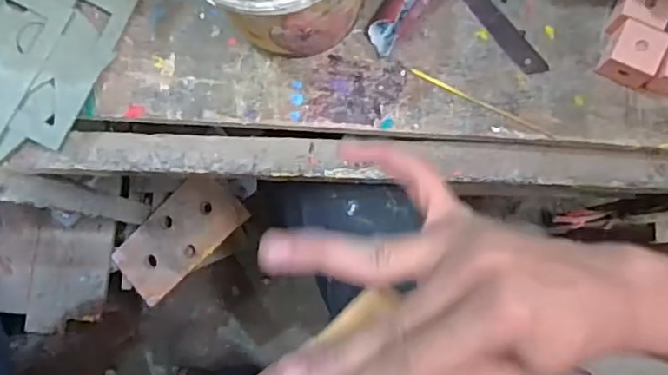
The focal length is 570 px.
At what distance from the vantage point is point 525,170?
1.426 feet

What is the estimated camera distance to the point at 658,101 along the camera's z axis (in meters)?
0.41

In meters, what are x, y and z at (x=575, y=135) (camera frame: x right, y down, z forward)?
(0.175, -0.038, 0.415)

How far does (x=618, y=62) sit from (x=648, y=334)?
0.689 feet

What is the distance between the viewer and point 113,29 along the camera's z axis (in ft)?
1.48

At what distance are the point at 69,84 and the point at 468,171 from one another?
0.32 metres

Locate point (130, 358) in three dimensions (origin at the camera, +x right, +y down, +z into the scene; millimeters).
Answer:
(-379, 319, 1068)

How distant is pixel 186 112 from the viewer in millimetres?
444

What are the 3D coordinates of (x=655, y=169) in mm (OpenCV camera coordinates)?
(237, -13, 422)

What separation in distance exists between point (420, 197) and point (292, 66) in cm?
21.2

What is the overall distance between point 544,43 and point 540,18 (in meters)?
0.02

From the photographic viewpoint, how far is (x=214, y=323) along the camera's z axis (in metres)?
1.01

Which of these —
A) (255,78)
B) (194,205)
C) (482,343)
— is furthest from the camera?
(194,205)

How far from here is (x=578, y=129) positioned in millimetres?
414

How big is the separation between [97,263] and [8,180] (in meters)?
0.31

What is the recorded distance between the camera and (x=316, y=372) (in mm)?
234

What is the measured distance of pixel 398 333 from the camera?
236mm

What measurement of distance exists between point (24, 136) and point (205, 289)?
625 mm

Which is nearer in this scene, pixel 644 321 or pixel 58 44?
pixel 644 321

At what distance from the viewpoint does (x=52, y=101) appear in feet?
1.47

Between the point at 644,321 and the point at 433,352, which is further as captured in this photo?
the point at 644,321

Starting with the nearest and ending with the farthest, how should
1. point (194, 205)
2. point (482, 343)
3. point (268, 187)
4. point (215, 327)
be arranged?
point (482, 343) → point (268, 187) → point (194, 205) → point (215, 327)
